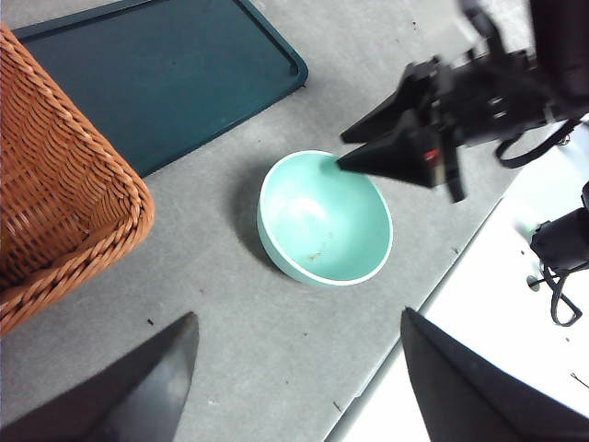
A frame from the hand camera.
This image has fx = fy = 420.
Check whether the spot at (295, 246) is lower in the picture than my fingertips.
No.
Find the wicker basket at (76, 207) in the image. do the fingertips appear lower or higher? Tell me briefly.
The fingertips are lower in the image.
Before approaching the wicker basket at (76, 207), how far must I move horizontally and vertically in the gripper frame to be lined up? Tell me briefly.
Go 16.1 cm left and 2.5 cm down.
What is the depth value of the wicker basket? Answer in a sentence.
From the viewpoint of this photo, the wicker basket is 30.0 cm away.
